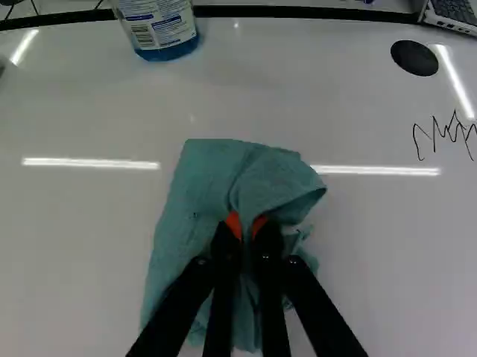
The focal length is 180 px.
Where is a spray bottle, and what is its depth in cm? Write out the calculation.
Pixel: (165, 28)
Endpoints: (124, 30), (197, 30)
Size in pixels = 197 - 124 = 73 px
Actual size ~ 10.6 cm
Depth = focal length * actual size / size in pixels = 180 * 10.6 / 73 = 26.1 cm
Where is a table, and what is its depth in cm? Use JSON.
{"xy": [82, 245], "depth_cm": 20.9}
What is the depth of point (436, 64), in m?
0.309
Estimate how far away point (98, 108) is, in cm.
26.9
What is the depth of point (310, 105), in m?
0.277
